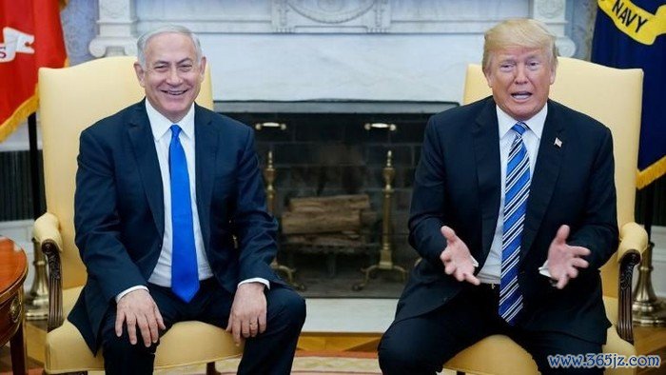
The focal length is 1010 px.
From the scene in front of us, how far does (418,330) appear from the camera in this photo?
2.62 m

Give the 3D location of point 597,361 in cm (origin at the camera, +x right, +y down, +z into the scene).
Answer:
(66, 43, 251)

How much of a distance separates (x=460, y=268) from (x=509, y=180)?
0.29 metres

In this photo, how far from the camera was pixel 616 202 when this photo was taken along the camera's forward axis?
2705 mm

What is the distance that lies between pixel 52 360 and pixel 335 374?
1.23 metres

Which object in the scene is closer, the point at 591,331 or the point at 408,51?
the point at 591,331

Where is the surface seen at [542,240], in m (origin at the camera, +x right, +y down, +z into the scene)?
(0.55, 0.14, 2.64)

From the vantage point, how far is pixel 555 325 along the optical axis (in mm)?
2576

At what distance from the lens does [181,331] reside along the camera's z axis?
2.64 meters

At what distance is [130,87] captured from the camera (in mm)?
3182

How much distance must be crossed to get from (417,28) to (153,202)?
2.22 m

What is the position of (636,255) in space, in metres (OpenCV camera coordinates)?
(0.81, 0.18, 2.69)

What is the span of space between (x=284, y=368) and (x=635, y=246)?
1.00 metres

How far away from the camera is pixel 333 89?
15.3 feet

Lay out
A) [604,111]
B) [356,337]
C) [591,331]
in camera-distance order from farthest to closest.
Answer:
[356,337] → [604,111] → [591,331]

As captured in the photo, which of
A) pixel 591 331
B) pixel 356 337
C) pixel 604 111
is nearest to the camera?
pixel 591 331

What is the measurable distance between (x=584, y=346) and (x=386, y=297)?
2022 millimetres

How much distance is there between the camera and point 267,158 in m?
4.48

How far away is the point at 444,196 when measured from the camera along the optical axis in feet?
8.94

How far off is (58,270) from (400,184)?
2.13 metres

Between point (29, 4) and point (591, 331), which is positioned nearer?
point (591, 331)

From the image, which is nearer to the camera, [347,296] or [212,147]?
[212,147]

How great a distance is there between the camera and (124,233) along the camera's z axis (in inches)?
108
